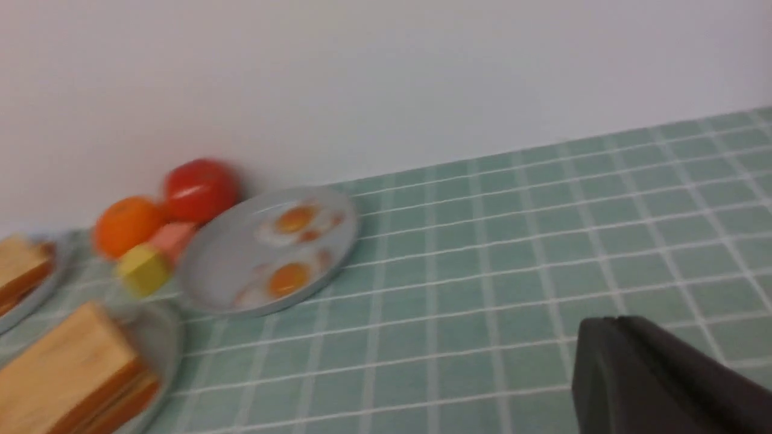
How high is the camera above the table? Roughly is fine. 331 mm
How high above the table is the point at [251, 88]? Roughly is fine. 133 mm
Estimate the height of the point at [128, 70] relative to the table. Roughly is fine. 178 mm
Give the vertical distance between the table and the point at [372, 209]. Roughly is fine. 0 mm
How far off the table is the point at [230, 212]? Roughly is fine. 22 mm
